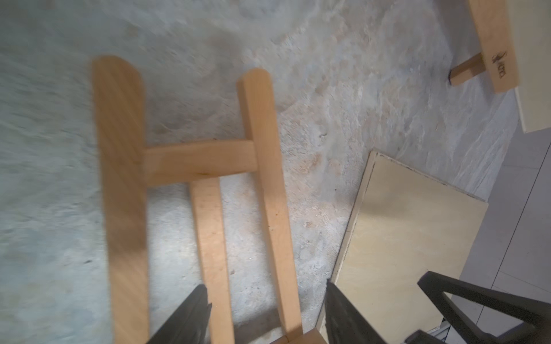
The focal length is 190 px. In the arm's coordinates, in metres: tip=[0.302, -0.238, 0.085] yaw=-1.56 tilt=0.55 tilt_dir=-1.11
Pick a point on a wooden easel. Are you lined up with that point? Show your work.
Wooden easel: pixel (138, 167)
Where the gripper would land: (225, 229)
Error right in the image ≈ -0.048 m
Error up in the image ≈ 0.056 m
Image right, in the arm's axes = (cos(yaw), sin(yaw)) = (cos(-1.56), sin(-1.56)) = (0.011, -1.000)
Image up, in the arm's axes = (-sin(yaw), cos(yaw)) = (1.000, 0.011)
Move = error right × image right + error up × image up = -0.048 × (0.011, -1.000) + 0.056 × (1.000, 0.011) = (0.055, 0.049) m
Target = tip + move = (0.302, -0.238) + (0.055, 0.049) = (0.357, -0.189) m
Length of the move = √(0.055² + 0.049²) = 0.074 m
Lined up (within 0.02 m)? 0.074 ≥ 0.02, so no
